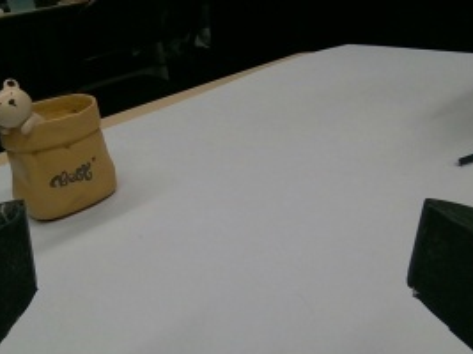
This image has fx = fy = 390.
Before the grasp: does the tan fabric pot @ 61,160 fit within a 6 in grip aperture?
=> Yes.
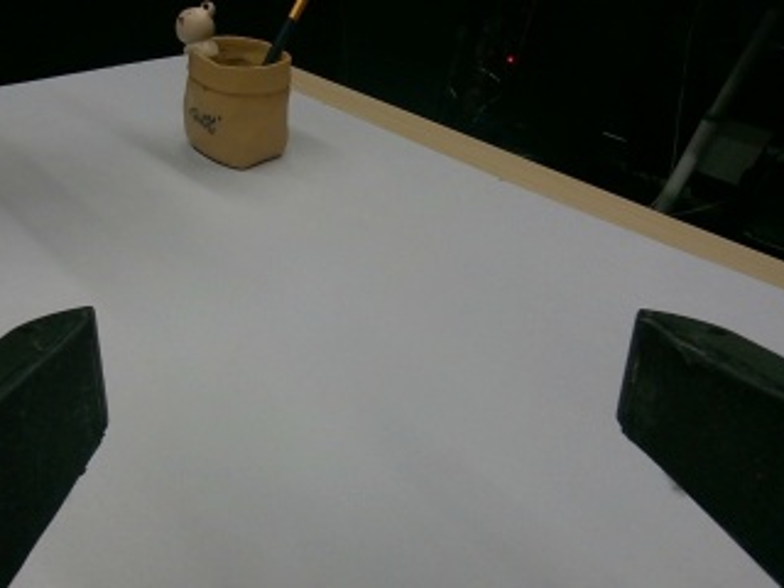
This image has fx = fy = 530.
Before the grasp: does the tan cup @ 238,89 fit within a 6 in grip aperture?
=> Yes.
